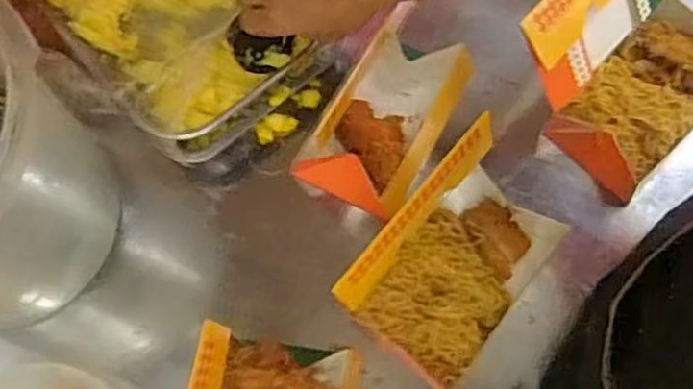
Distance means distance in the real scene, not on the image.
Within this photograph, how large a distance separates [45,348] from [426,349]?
41.1cm

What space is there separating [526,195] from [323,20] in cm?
25.5

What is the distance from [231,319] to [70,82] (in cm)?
41.0

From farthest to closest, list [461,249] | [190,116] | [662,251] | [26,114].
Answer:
[190,116], [461,249], [26,114], [662,251]

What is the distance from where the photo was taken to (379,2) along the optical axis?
1.790ft

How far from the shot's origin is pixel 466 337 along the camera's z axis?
0.603 metres

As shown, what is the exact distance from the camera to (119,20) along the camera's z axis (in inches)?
28.31

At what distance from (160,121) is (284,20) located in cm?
17.4

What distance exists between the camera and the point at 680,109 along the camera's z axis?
63.4 cm

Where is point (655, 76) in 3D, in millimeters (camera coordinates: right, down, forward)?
(293, -112, 662)

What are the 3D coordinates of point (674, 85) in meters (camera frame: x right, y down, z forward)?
(0.305, -0.102, 0.647)

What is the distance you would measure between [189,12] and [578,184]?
0.432 metres

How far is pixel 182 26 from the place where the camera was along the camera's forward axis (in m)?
0.763

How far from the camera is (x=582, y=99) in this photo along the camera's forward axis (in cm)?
66.1

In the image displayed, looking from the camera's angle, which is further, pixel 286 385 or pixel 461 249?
pixel 461 249

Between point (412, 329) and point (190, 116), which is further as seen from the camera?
point (190, 116)

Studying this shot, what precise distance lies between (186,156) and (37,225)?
0.445 feet

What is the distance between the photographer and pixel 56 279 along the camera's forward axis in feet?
2.297

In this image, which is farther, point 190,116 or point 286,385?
point 190,116

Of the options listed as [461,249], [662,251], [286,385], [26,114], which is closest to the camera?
[662,251]

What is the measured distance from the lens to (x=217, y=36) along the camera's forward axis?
0.703 m

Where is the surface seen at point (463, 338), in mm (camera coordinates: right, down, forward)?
(98, 120, 603)

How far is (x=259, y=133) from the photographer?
0.714 metres
